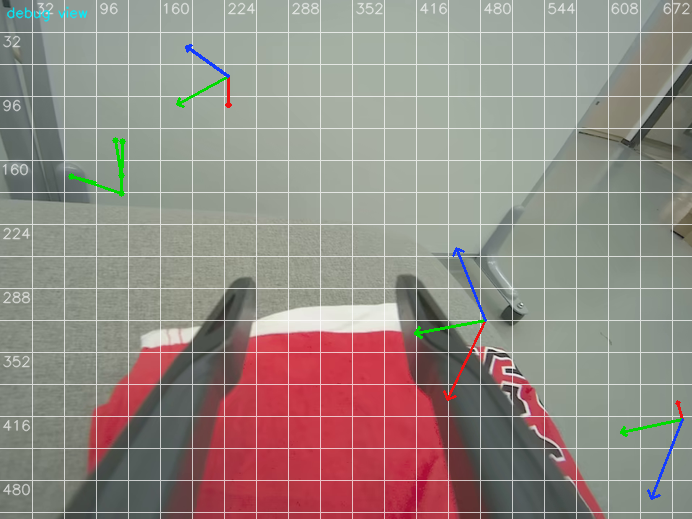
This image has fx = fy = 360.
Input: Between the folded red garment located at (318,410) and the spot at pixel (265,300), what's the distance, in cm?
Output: about 12.7 centimeters
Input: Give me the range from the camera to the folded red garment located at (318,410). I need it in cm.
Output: about 13.6 centimeters
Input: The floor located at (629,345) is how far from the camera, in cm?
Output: about 106.7 centimeters
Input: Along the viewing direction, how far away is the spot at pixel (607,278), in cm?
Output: about 134.2 centimeters
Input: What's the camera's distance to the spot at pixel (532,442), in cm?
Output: about 6.2 centimeters
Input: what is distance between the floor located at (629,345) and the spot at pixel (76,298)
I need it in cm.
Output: about 132.4 centimeters
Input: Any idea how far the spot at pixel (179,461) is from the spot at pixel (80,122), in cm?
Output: about 59.7 centimeters
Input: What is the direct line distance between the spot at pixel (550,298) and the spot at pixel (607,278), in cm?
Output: about 37.5 centimeters
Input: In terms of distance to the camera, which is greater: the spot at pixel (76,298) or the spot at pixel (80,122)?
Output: the spot at pixel (80,122)
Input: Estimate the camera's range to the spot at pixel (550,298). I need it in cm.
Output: about 114.0 centimeters
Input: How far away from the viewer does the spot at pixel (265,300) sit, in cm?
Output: about 25.1 centimeters
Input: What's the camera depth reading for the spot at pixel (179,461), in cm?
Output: about 5.8 centimeters
